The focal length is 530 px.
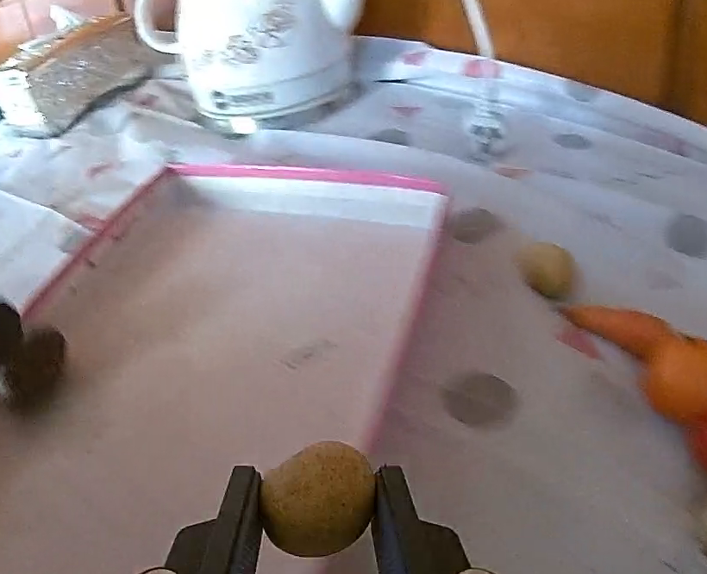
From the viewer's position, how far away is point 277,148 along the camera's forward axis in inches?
15.11

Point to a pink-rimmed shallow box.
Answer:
[413, 290]

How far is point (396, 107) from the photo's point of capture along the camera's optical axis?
0.437 m

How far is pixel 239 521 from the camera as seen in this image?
3.69 inches

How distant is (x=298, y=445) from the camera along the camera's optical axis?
20.0 centimetres

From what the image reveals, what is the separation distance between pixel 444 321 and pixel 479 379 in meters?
0.036

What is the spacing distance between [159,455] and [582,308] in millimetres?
205

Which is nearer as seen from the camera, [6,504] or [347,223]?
[6,504]

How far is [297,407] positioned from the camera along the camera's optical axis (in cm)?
21.4

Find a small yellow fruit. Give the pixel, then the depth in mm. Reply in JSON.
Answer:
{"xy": [548, 266], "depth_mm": 249}

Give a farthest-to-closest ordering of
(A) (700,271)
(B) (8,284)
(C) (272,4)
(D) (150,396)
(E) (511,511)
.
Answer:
(C) (272,4) > (B) (8,284) > (A) (700,271) > (D) (150,396) > (E) (511,511)

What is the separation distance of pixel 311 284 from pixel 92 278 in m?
0.129

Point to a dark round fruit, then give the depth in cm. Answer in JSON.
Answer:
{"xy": [34, 374], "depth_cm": 21.1}

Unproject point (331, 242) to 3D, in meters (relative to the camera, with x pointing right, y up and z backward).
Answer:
(-0.012, 0.025, -0.295)

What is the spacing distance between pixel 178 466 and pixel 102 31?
0.549 metres

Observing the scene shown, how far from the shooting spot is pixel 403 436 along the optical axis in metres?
0.201

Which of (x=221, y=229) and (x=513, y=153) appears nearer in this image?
(x=221, y=229)

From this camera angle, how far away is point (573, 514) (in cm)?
17.2

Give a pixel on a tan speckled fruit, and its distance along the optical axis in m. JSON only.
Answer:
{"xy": [317, 497], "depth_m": 0.102}

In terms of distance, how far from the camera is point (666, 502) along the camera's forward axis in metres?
0.171

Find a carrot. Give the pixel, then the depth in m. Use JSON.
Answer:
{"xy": [616, 327], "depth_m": 0.229}

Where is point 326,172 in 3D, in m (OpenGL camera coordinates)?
(-0.015, 0.067, -0.305)
